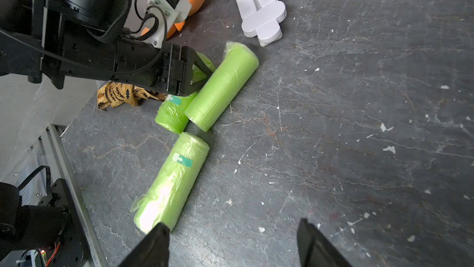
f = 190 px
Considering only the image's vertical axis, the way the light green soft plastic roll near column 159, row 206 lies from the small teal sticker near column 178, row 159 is down.
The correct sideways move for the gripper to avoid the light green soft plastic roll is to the right.
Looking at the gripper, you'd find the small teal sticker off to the left in this shot.
